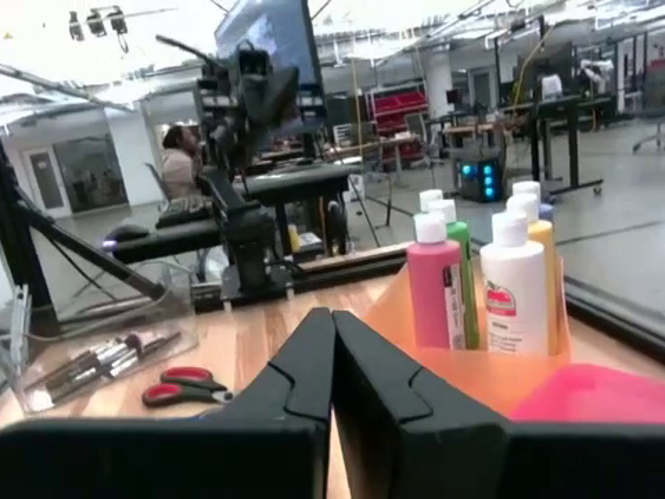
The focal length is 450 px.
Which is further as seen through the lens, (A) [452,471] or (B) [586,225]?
(B) [586,225]

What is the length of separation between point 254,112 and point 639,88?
18.432 ft

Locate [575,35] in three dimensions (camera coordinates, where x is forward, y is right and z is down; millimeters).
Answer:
(4774, 2426, -2150)

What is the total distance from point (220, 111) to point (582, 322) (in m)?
0.486

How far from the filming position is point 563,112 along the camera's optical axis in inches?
184.55

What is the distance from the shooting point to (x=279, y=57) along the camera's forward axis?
1137mm

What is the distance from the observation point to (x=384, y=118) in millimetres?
4979

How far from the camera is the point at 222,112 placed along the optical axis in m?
0.540

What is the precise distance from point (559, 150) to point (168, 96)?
4.160 meters

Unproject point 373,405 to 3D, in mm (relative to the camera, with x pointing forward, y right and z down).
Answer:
(69, 6, 24)

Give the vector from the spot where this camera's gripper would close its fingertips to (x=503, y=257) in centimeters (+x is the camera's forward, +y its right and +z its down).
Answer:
(27.7, 13.9, -1.3)

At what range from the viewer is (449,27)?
4.865 meters

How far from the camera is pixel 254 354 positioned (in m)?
0.577

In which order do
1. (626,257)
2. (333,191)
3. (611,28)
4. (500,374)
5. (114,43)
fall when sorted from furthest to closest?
1. (611,28)
2. (114,43)
3. (626,257)
4. (333,191)
5. (500,374)

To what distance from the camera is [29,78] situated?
160.23 inches

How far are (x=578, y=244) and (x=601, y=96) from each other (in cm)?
246.0

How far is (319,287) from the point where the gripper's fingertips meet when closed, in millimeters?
674

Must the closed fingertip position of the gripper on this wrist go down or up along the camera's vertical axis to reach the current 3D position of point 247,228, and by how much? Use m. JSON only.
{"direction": "up", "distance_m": 0.054}

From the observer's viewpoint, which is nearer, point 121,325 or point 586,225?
point 121,325

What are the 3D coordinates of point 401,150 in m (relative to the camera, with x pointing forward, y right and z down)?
(5.103, 0.743, -1.094)

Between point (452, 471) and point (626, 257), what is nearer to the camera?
point (452, 471)

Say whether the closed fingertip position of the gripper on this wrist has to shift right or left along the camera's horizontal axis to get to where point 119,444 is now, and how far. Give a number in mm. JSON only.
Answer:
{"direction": "left", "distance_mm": 17}

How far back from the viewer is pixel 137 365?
0.582m

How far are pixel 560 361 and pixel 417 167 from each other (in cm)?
500.5

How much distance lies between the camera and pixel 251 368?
0.541 meters

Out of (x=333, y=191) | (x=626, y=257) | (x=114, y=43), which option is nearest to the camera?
(x=333, y=191)

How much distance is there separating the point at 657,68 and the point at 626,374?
5.857m
